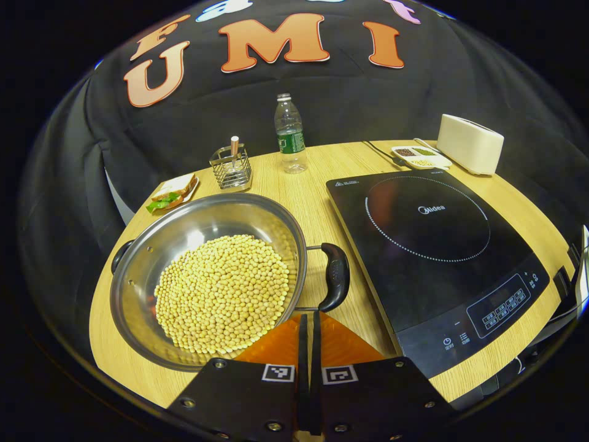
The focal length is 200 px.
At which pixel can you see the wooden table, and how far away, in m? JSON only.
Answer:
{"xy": [310, 183], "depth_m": 0.431}

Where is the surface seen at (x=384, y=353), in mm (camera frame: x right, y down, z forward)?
(90, 156, 141)

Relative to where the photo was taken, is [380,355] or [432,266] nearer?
[380,355]

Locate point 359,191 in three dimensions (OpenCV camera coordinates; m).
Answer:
(0.099, -0.051, 0.284)

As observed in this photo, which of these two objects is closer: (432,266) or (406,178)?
(432,266)

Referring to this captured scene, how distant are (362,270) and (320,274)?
0.069 meters

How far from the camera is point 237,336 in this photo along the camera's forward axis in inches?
6.83

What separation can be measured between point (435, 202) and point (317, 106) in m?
0.551

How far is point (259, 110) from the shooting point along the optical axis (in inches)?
22.98

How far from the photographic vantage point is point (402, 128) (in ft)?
1.980

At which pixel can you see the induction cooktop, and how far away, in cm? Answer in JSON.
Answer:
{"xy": [438, 258], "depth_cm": 16.8}

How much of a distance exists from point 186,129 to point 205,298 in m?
0.717

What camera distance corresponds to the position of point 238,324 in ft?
0.609

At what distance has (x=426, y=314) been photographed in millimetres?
127

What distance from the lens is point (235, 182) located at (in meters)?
0.445

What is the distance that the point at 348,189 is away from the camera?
0.295 meters

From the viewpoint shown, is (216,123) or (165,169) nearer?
(216,123)

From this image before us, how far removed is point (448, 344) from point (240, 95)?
2.719ft

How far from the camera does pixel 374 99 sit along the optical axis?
1.712 feet
